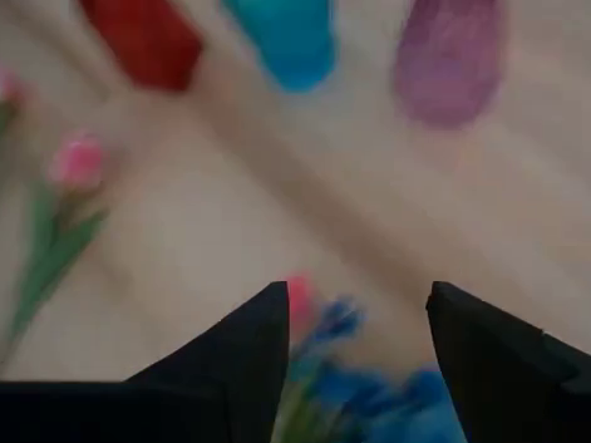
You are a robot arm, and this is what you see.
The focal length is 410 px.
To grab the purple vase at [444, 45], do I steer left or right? Right
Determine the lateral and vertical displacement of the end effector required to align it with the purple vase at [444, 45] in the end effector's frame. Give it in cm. 5.5 cm right, 7.1 cm up
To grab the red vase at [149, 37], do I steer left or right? Left
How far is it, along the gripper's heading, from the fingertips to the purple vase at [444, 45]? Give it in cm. 14.7 cm
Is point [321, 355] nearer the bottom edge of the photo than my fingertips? Yes
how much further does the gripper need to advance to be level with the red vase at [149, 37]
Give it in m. 0.199 m
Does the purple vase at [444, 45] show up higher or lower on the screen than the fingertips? Higher
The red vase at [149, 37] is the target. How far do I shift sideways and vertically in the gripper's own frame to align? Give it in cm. 12.7 cm left, 7.9 cm up
